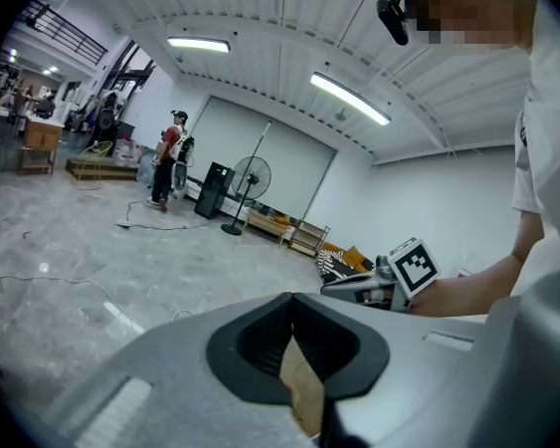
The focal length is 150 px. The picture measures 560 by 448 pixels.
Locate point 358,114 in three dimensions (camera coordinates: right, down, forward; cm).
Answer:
(142.9, -202.8, 219.2)

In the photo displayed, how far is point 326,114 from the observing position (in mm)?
2721

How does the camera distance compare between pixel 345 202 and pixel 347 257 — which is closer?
pixel 347 257

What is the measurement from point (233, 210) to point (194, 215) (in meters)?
1.050

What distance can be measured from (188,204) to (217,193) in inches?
36.53

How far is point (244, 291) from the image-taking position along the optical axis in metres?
1.467

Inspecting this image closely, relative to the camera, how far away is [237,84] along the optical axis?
9.121ft

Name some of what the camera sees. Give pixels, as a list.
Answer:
- tan wedge [301, 391]

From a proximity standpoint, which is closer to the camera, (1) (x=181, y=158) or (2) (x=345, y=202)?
(1) (x=181, y=158)

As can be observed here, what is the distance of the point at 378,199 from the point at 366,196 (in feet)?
1.600

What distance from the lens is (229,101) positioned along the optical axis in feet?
9.998

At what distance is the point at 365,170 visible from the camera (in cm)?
340.4

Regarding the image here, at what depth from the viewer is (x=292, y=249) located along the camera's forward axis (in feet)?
11.378

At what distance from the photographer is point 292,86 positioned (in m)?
2.233

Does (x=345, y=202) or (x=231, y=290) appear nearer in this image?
(x=231, y=290)

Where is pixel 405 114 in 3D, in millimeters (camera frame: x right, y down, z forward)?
(1857, -1644, 1508)

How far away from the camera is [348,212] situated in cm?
362.0

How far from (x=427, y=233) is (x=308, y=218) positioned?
2.538 meters
